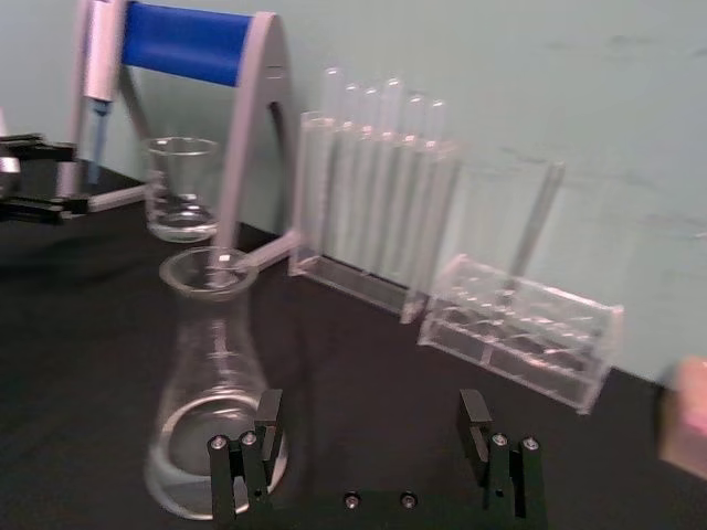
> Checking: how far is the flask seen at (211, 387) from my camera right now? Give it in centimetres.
23.4 cm
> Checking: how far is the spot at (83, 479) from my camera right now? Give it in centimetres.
26.3 cm
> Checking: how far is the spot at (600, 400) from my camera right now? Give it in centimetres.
38.9 cm
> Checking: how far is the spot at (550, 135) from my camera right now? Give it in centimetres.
39.1 cm
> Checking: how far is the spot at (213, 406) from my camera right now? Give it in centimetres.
23.6 cm
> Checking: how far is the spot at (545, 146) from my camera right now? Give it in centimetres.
39.7 cm
